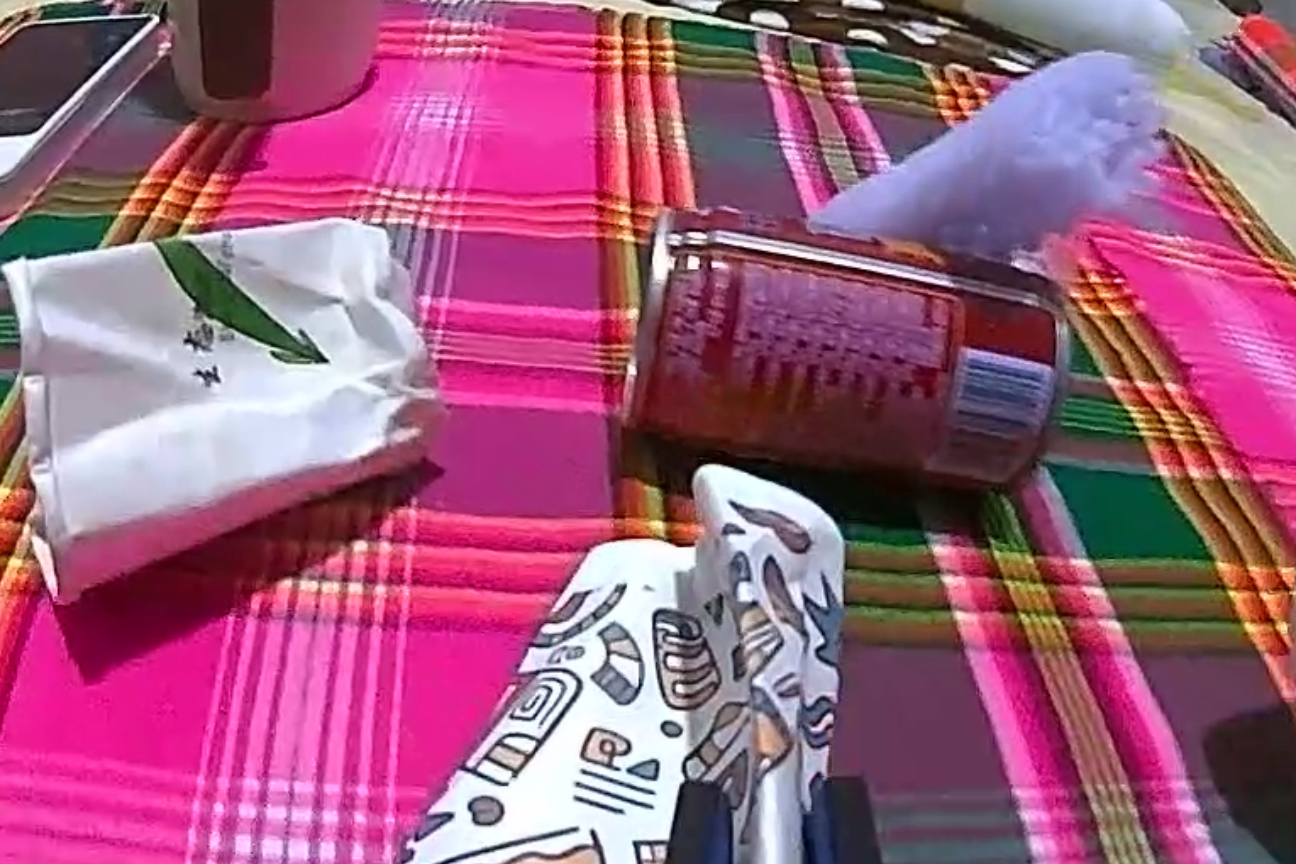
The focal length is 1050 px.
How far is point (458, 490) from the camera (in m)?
0.201
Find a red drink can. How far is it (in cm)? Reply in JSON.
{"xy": [783, 343], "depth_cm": 19.4}
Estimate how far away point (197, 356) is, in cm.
15.7
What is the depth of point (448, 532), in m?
0.193
